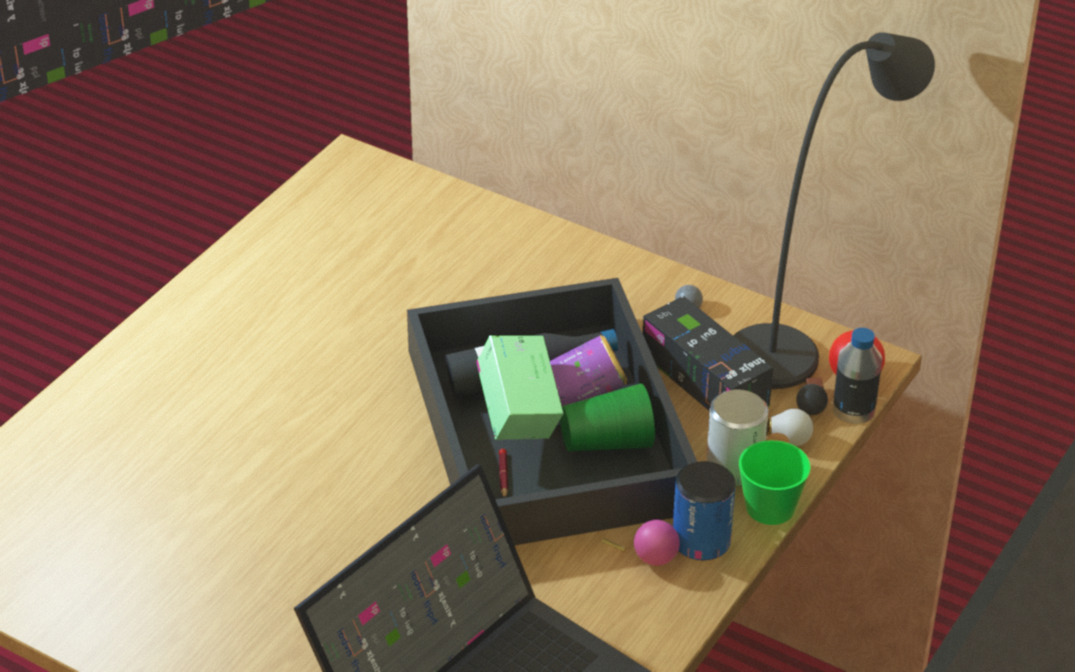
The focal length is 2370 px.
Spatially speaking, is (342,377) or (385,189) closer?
(342,377)

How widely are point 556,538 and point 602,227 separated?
34.81 inches

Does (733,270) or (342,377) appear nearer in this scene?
(342,377)

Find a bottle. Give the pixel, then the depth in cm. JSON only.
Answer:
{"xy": [857, 379], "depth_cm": 312.4}

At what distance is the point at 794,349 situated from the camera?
10.712ft

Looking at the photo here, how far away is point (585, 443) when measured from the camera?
3.080 m

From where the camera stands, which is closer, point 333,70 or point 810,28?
point 810,28

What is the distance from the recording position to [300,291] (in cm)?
338.1

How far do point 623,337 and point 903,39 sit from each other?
1.817 feet

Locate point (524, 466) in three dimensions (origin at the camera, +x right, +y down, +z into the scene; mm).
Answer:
(-17, 171, 3106)

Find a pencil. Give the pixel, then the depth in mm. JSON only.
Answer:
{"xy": [503, 472], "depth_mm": 3084}

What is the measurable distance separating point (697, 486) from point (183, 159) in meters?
2.523

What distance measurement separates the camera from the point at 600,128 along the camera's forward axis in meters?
3.659

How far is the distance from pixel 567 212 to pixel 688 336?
0.652m

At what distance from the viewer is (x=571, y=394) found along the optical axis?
10.256 feet

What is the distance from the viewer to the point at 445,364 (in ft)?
10.690

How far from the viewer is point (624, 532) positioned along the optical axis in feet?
9.905

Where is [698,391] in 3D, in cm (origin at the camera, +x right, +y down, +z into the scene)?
(21.7, 7.5, 319.6)

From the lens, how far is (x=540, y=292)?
10.711 ft
